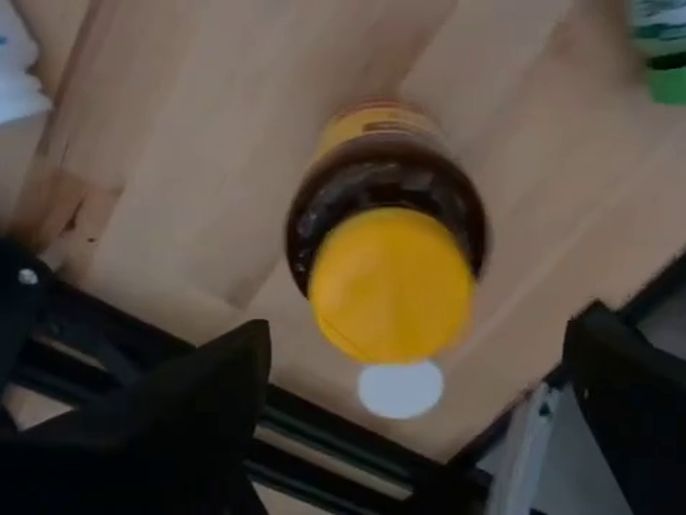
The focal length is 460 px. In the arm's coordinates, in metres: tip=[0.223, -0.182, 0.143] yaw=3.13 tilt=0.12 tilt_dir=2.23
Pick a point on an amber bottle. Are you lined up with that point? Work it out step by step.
Amber bottle: pixel (386, 243)
Going straight down, the gripper lands at: (412, 296)
Error right in the image ≈ -0.007 m
Error up in the image ≈ 0.015 m
Image right, in the arm's axes = (cos(yaw), sin(yaw)) = (cos(3.13), sin(3.13)) = (-1.000, 0.012)
Image up, in the arm's axes = (-sin(yaw), cos(yaw)) = (-0.012, -1.000)
Move = error right × image right + error up × image up = -0.007 × (-1.000, 0.012) + 0.015 × (-0.012, -1.000) = (0.007, -0.015) m
Target = tip + move = (0.223, -0.182) + (0.007, -0.015) = (0.230, -0.197) m
Distance to move = √(0.007² + (-0.015)²) = 0.017 m
Lined up (within 0.02 m)? 0.017 < 0.02, so yes
